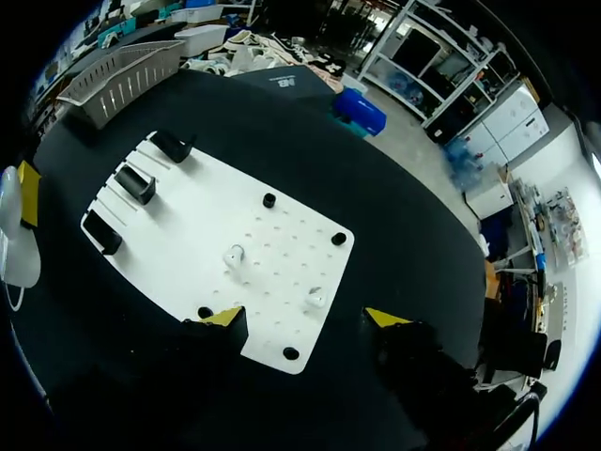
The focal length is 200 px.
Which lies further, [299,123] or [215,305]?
[299,123]

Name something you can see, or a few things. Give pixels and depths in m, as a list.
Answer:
- white board [188,236]: 0.162 m
- counter [404,226]: 0.259 m

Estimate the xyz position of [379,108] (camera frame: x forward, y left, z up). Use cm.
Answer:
(193.7, -92.2, 156.4)

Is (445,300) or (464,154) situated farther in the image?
(464,154)

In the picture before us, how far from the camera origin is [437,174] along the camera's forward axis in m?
1.82

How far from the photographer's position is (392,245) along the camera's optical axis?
24.0 centimetres

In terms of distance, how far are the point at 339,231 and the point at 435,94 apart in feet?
9.70

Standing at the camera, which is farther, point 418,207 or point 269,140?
point 418,207

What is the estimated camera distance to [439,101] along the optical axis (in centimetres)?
176.7

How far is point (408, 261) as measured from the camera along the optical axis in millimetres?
241

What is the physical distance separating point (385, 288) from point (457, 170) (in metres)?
2.65

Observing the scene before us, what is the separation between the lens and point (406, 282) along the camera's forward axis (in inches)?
9.00

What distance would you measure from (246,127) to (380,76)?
3011 millimetres

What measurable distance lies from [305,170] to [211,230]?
5.26 inches

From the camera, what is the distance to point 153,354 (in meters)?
0.12

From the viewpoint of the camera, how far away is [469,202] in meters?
1.79

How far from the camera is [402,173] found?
0.30 m

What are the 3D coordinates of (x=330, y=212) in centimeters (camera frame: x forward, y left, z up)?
(22.6, -2.9, 2.7)
